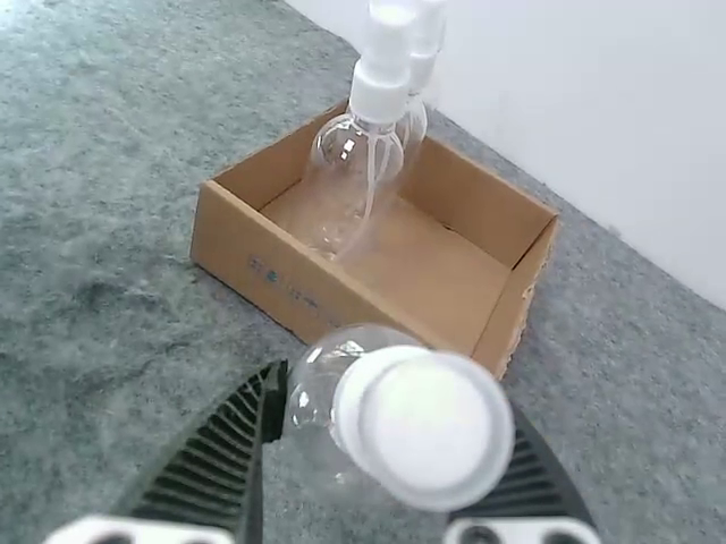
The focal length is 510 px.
Report the depth value at the spot at pixel <280, 385>.
(A) 5.7 centimetres
(B) 3.9 centimetres
(C) 8.2 centimetres
(D) 11.9 centimetres
=> D
Please verify whether the lens is less than 60 centimetres from the spot at pixel <256, 238>.
(A) No
(B) Yes
=> B
At what distance from the camera does the spot at pixel <660, 207> appear?
(A) 28.6 centimetres
(B) 17.6 centimetres
(C) 46.5 centimetres
=> C
Is the spot at pixel <458, 345> in excess of 70 centimetres from the lens?
(A) No
(B) Yes
=> A
Which is closer to the camera if you compare the spot at pixel <126, 423> and the spot at pixel <128, 118>?
(A) the spot at pixel <128, 118>
(B) the spot at pixel <126, 423>
=> B
Guess how far the spot at pixel <322, 132> is from the lens.
(A) 25.1 centimetres
(B) 53.8 centimetres
(C) 247.7 centimetres
(D) 115.5 centimetres
=> A
Calculate the distance from the spot at pixel <280, 385> to the spot at pixel <322, 132>.
(A) 16.3 centimetres
(B) 8.9 centimetres
(C) 54.5 centimetres
(D) 29.8 centimetres
=> A
